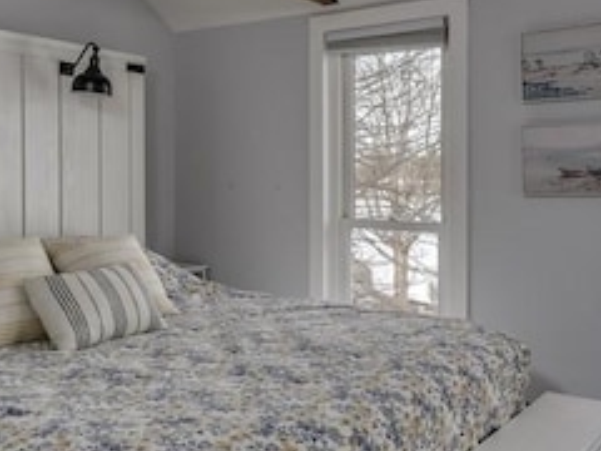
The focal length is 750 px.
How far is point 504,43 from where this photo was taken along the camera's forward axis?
135 inches

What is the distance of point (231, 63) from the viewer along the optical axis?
4361 mm

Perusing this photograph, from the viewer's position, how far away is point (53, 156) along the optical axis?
12.0ft

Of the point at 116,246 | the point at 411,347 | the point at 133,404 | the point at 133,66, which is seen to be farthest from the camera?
the point at 133,66

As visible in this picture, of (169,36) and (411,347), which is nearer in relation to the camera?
(411,347)

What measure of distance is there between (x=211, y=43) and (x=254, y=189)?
0.93m

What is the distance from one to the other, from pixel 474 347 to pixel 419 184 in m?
1.52

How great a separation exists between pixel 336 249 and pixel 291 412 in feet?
7.75

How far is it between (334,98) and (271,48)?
0.48 meters

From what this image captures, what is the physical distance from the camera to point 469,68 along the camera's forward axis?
3523mm

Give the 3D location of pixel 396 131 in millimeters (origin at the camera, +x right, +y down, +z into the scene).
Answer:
(496, -492, 3904)

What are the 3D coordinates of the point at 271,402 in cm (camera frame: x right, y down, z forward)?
(-7, 43, 184)

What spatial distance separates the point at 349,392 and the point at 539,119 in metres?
1.91

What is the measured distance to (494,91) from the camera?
3463mm

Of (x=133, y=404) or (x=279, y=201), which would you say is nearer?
(x=133, y=404)

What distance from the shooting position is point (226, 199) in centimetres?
442

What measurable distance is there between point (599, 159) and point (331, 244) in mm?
1463

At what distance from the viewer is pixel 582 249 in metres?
3.27

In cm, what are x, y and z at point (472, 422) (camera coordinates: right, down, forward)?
(50, 57, 224)

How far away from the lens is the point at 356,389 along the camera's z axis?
76.9 inches

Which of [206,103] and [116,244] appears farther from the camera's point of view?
[206,103]

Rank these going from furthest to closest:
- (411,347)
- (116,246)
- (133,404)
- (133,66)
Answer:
1. (133,66)
2. (116,246)
3. (411,347)
4. (133,404)

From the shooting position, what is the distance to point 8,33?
11.2 feet
